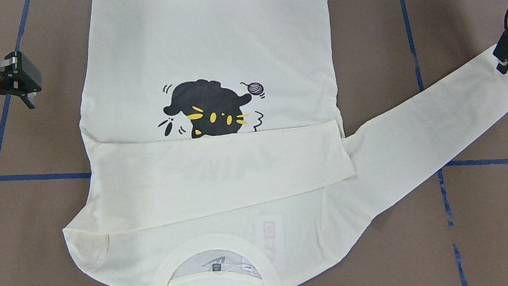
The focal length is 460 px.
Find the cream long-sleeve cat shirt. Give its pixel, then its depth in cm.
(218, 149), 84.1 cm
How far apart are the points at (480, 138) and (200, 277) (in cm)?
57.7
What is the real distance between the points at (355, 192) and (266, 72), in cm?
28.7
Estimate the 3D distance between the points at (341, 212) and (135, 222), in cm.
35.4
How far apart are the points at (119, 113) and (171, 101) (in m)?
0.10
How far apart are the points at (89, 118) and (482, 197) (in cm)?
73.4
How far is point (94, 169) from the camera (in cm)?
81.2
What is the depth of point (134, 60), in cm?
91.8
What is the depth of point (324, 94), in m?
0.90
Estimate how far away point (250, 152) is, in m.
0.85
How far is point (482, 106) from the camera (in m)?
0.92
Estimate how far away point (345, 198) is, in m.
0.81
